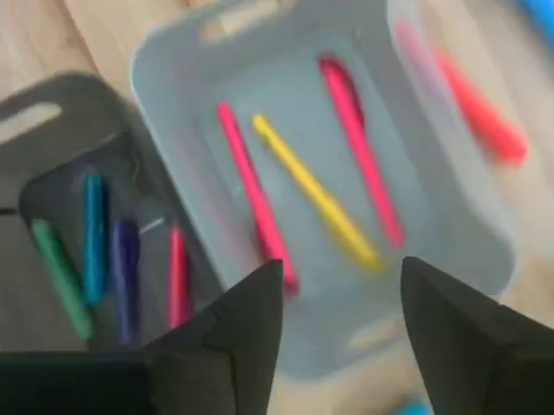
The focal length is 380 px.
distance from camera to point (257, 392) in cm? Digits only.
7.4
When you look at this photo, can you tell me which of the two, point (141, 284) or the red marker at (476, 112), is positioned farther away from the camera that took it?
point (141, 284)
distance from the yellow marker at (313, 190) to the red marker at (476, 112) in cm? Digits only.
12.1
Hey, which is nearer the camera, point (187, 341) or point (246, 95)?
point (187, 341)
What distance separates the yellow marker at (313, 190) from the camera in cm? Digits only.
25.3
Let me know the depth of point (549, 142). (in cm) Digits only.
25.2
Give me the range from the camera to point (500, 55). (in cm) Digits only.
24.9
